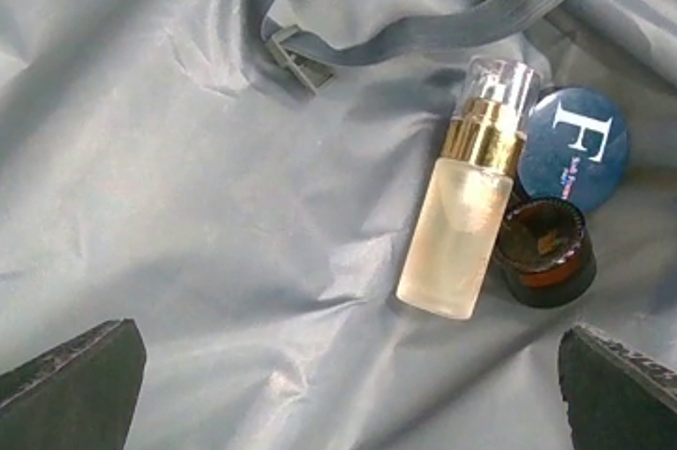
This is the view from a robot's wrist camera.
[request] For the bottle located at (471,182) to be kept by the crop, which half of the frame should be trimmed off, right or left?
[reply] left
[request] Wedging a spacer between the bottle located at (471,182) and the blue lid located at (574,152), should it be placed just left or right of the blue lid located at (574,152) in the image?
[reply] left
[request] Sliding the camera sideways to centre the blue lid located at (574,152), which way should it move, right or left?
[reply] right
